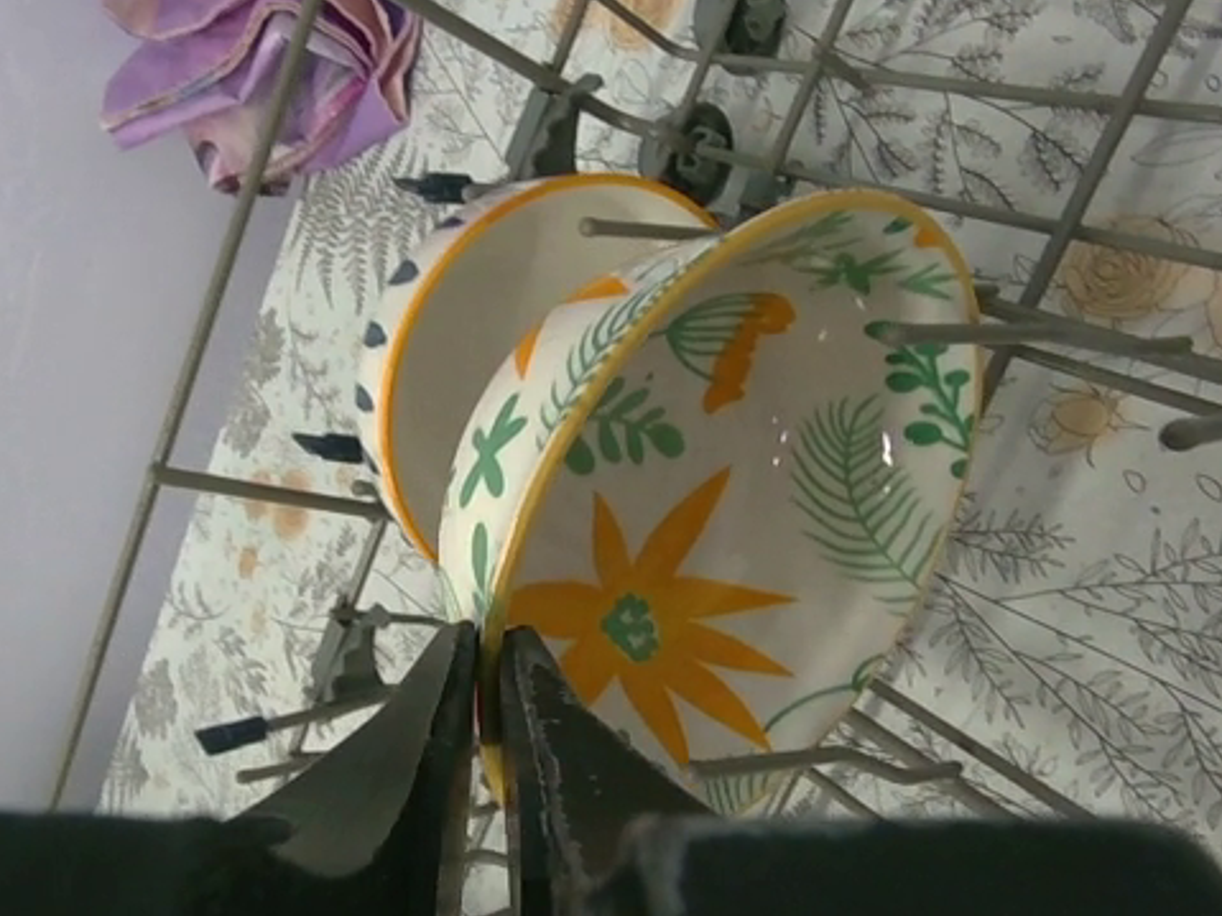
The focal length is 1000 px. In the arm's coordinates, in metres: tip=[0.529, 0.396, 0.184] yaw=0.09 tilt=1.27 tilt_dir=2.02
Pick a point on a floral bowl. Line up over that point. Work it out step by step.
Floral bowl: at (741, 524)
Spot straight below the gripper: (809, 664)
Offset right in the image: about -0.004 m
Offset up in the image: about 0.027 m
Image right, in the arm's axes = (cos(yaw), sin(yaw)) = (cos(0.09), sin(0.09)) = (0.996, 0.090)
Image up, in the arm's axes = (-sin(yaw), cos(yaw)) = (-0.090, 0.996)
Move = offset right * image right + offset up * image up = -0.004 * (0.996, 0.090) + 0.027 * (-0.090, 0.996) = (-0.006, 0.027) m
New position = tip + move = (0.529, 0.396) + (-0.006, 0.027) = (0.523, 0.423) m
Distance to move = sqrt((-0.006)^2 + 0.027^2) = 0.028 m
Lined up before the move (within 0.02 m)? 0.028 >= 0.02, so no
